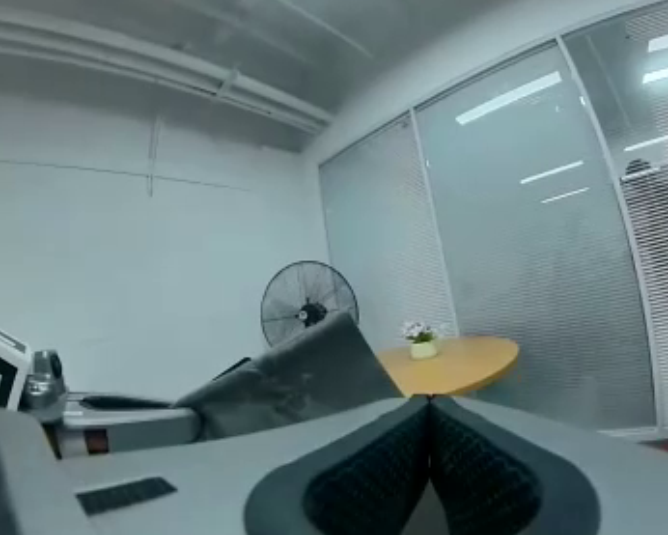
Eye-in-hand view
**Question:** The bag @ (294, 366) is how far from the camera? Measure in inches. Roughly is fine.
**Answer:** 9

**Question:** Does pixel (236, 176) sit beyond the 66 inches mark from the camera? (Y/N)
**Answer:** Y

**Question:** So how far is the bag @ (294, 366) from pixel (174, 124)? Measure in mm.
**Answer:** 2589

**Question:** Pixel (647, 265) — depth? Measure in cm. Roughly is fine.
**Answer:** 84

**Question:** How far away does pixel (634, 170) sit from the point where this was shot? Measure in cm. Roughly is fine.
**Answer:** 86

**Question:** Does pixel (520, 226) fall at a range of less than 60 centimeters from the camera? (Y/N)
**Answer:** N

